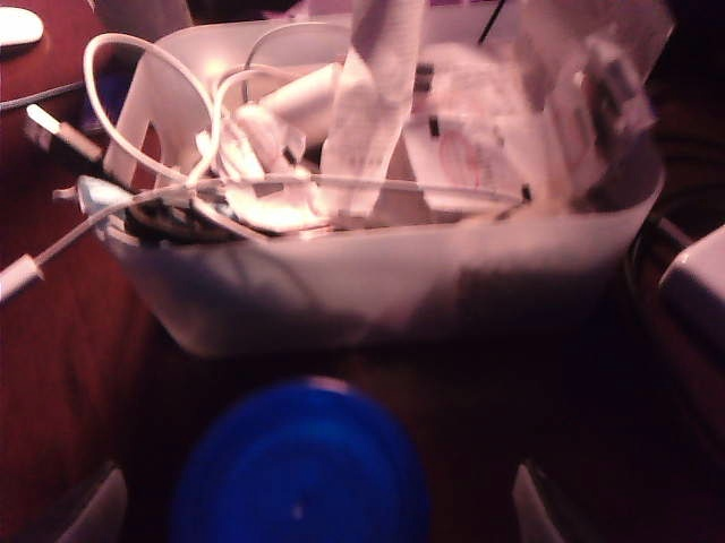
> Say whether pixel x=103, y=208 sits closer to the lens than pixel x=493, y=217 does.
Yes.
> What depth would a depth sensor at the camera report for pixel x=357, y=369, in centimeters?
24.7 centimetres.
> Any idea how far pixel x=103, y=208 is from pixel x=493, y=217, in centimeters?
15.4 centimetres.
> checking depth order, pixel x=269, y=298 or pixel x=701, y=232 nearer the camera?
Pixel x=269, y=298.
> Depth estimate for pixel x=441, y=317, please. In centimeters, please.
23.5 centimetres.
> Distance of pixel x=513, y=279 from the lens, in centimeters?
21.5 centimetres.
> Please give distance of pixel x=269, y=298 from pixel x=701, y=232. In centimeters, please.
22.3 centimetres.
